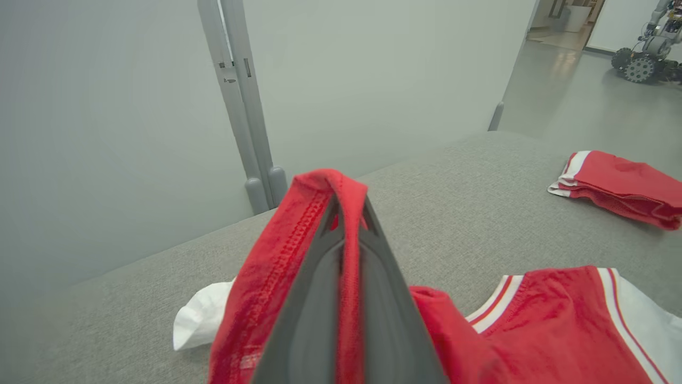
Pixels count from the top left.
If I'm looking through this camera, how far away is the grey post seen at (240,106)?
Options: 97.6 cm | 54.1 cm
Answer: 54.1 cm
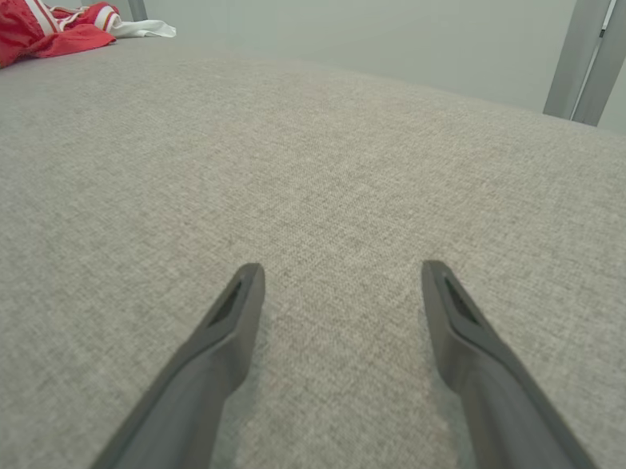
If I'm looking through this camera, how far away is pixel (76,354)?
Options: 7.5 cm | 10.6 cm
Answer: 10.6 cm
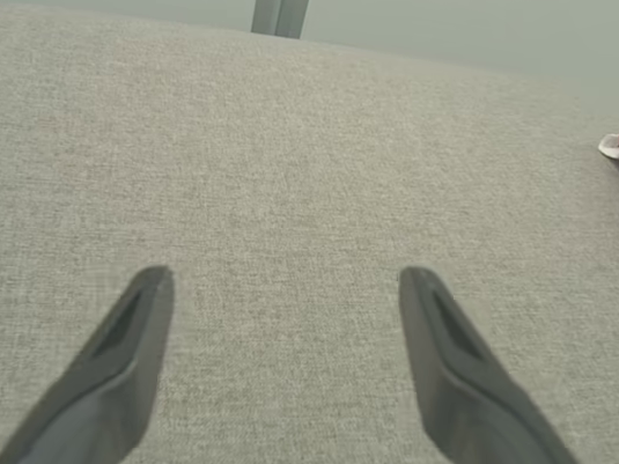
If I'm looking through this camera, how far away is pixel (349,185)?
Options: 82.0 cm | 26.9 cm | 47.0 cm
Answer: 26.9 cm
